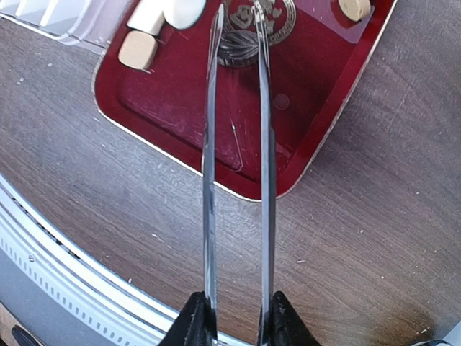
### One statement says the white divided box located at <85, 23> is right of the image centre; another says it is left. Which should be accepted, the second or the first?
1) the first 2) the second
2

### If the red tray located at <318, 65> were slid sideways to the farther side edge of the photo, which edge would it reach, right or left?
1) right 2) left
2

